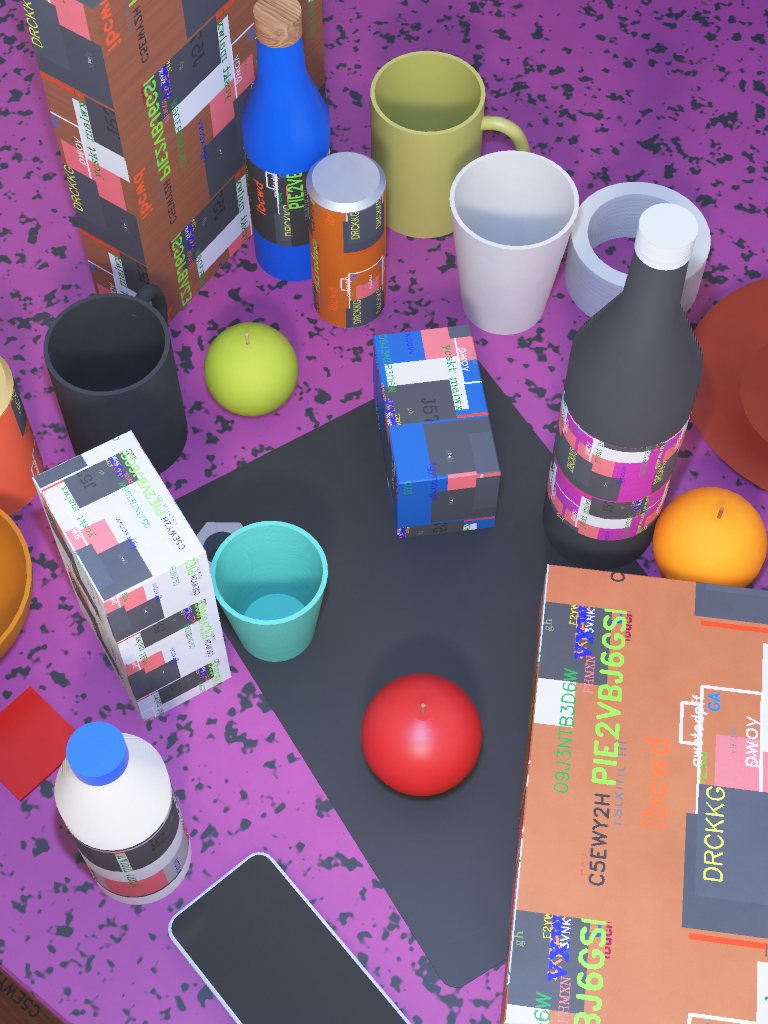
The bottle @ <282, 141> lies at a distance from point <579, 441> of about 29.4 cm.
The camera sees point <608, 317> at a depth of 86.6 cm.
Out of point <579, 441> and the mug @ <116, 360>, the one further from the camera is the mug @ <116, 360>.
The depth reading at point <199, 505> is 106.6 cm.
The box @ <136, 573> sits 85.2 cm from the camera.
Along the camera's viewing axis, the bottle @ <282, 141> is 104.0 cm out.
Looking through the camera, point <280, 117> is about 102.9 cm away.
